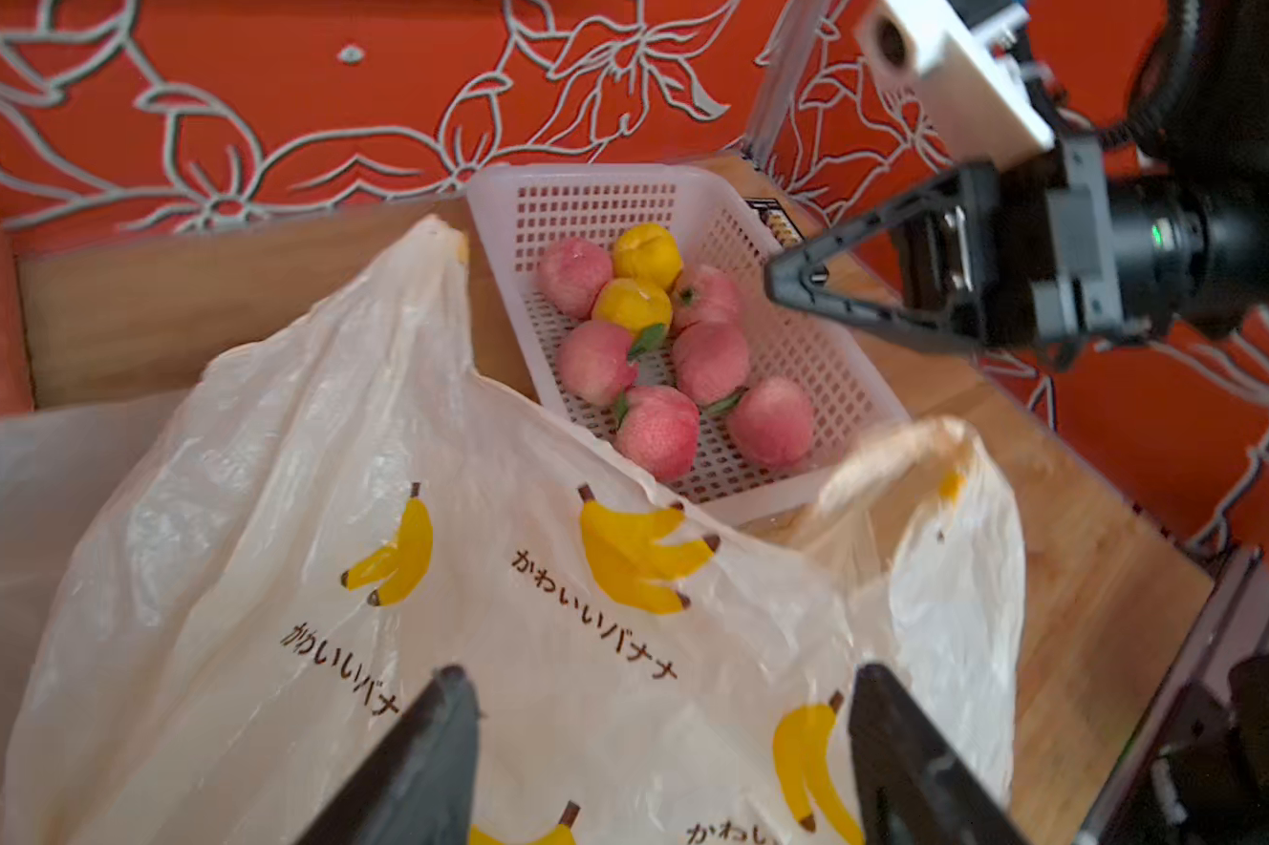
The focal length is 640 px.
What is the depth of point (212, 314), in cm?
48.6
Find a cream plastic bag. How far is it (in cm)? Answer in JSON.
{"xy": [363, 523], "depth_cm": 21.6}
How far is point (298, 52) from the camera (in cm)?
51.8
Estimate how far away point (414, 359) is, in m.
0.227
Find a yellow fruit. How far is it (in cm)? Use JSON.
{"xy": [650, 261], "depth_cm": 58.5}
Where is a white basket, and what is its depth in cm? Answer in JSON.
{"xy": [528, 204], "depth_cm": 57.3}
